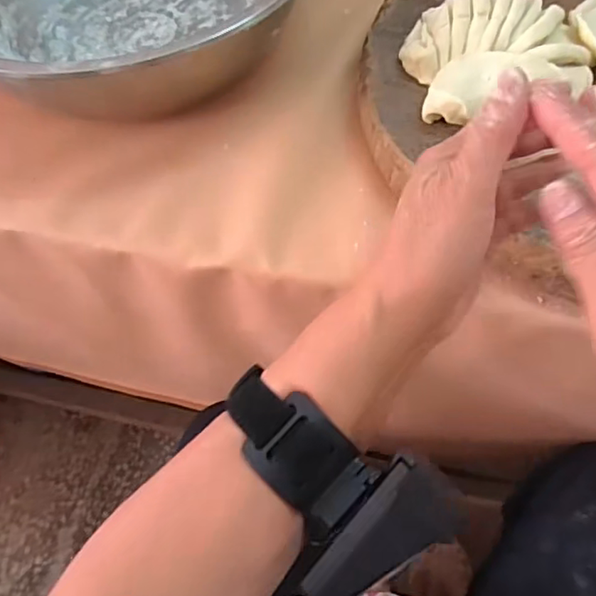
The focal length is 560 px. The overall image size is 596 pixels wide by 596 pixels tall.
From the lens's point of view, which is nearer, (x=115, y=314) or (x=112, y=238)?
(x=112, y=238)

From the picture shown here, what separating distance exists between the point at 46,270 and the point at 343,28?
33.9 centimetres

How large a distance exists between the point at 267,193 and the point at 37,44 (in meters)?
0.30

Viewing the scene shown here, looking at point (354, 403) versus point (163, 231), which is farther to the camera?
point (163, 231)

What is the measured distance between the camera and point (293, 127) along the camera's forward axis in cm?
44.2

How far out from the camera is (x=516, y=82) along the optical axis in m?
0.23

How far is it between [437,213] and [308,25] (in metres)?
0.35

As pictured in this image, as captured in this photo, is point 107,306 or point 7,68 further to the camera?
point 107,306

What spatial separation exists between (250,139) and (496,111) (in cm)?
24.5

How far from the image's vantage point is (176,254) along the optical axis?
396 millimetres

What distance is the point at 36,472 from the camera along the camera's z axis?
3.352 ft

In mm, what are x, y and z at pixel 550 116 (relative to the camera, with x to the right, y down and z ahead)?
(103, -74, 228)

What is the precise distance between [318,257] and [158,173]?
142 mm

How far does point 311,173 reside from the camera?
41.0 centimetres

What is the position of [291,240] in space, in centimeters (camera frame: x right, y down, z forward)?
(-0.5, -4.1, 39.2)

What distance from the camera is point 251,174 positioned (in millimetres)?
410

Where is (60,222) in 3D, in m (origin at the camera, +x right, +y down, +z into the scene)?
(-0.178, -0.057, 0.415)

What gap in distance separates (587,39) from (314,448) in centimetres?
34.5

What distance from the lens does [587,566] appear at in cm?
45.9

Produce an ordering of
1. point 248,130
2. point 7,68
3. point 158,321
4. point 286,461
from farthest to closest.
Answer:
point 158,321 > point 248,130 > point 7,68 > point 286,461

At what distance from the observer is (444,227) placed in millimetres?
234

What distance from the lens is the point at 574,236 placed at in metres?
0.23

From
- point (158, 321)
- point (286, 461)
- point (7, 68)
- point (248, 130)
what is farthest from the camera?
point (158, 321)
